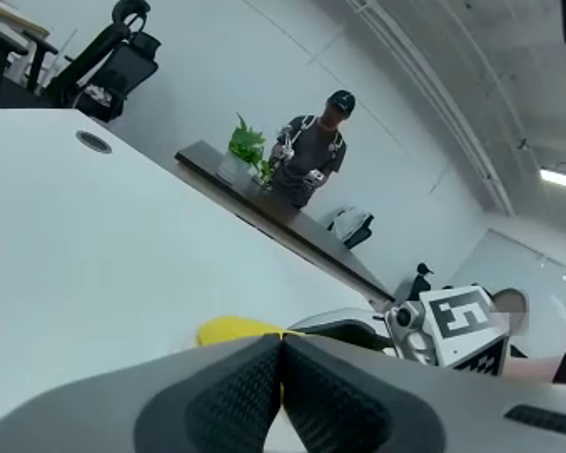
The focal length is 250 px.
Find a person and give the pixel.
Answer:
(316, 146)

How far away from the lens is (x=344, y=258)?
1.30 metres

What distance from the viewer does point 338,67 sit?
2.54 meters

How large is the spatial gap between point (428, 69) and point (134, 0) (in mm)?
2675

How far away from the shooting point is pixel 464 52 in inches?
87.43

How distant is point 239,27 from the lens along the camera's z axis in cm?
219.3

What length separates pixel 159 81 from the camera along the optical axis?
2.23 metres

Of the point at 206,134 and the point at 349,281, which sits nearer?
the point at 349,281

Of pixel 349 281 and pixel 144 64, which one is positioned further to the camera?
pixel 144 64

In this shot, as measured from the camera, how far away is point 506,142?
292.1 centimetres

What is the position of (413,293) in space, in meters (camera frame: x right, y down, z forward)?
(2.015, 1.058, 3.653)

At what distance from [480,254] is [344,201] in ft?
8.52

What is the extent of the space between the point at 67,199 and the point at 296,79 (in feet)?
9.22

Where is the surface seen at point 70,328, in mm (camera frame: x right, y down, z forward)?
(-134, 68, 128)

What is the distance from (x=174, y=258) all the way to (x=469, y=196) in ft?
14.92

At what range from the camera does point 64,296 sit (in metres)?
0.14

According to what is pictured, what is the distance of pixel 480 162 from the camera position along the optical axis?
2824 millimetres

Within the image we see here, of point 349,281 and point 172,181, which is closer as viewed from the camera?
point 172,181
